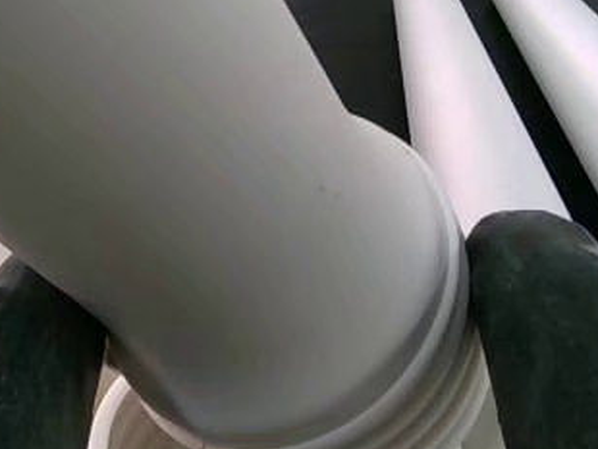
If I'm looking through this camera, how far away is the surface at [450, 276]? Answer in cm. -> Measured from the camera, the surface at [450, 276] is 9.0 cm away.
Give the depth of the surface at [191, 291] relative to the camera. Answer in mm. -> Along the camera's viewing axis, the surface at [191, 291] is 74 mm out.
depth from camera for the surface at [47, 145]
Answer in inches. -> The distance between the lens and the surface at [47, 145] is 2.3 in.
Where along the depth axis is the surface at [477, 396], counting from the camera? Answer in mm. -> In camera coordinates, the surface at [477, 396] has a depth of 104 mm.
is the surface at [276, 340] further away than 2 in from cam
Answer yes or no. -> Yes
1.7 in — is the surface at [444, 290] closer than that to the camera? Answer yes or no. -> No
